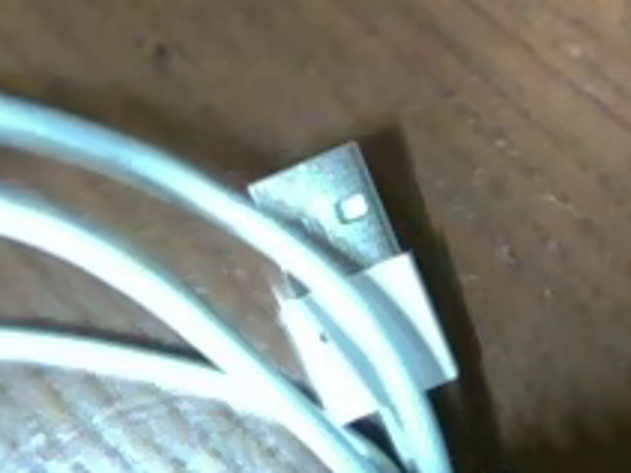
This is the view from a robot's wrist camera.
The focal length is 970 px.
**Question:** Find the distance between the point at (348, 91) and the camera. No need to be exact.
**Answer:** Approximately 4in.

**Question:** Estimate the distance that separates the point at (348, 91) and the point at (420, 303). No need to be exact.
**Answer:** About 1in.

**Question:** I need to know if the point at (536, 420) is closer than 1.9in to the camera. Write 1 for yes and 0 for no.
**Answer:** 0

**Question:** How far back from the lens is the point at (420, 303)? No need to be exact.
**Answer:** Maybe 4in.

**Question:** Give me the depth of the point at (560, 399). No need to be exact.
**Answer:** It's roughly 4in from the lens.

